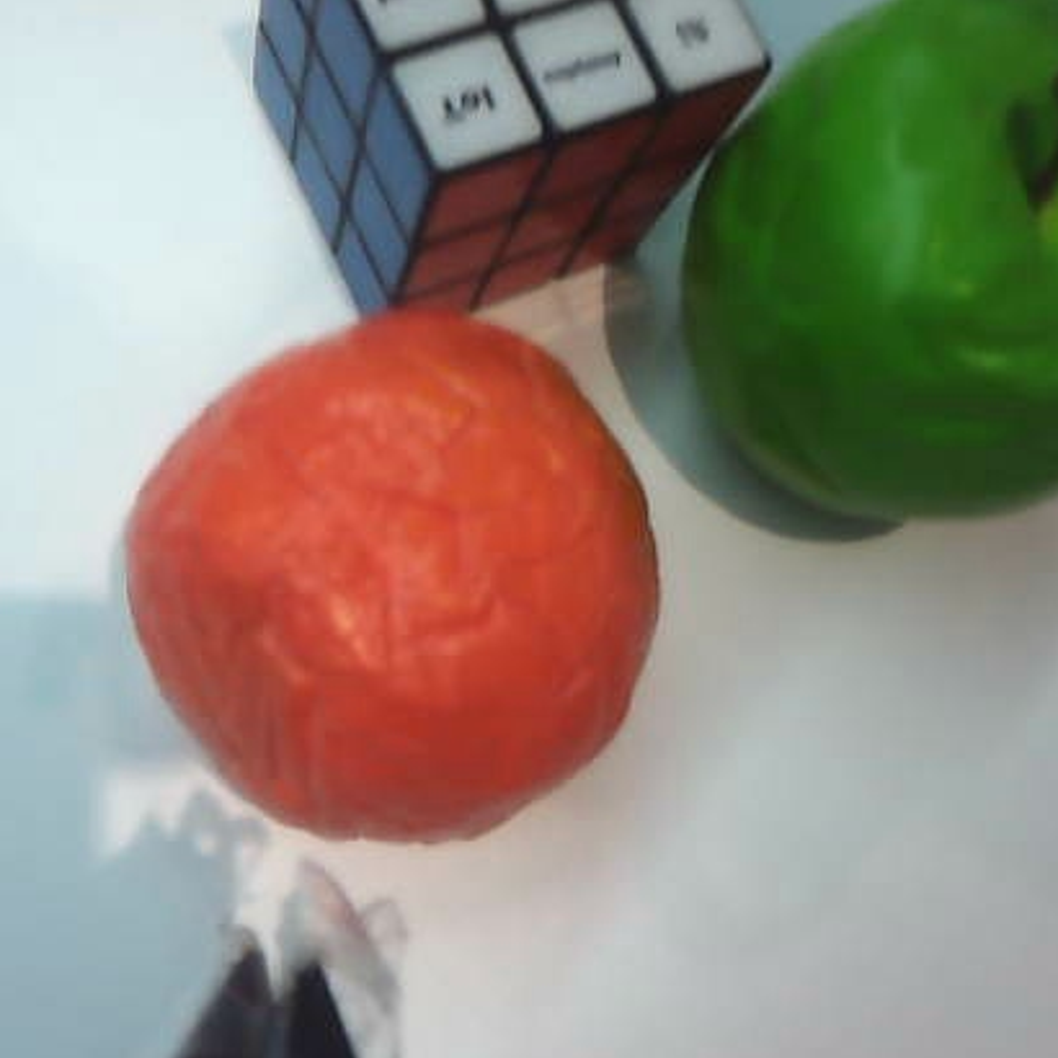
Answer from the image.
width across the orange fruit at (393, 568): 7 centimetres
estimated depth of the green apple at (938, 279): 16 centimetres
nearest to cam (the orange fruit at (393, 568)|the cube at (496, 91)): The orange fruit
